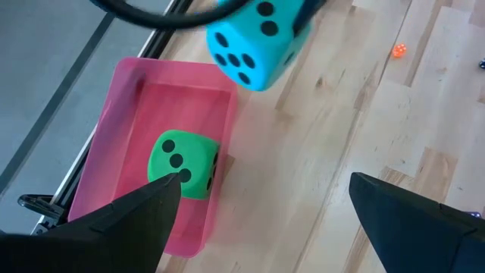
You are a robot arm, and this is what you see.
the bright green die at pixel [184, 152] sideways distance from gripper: left: 3.3 inches
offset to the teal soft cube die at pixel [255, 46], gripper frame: left: 0.1 inches, up: 2.3 inches, forward: 5.1 inches
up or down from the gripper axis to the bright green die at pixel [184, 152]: down
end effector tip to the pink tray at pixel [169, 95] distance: 13.7 inches
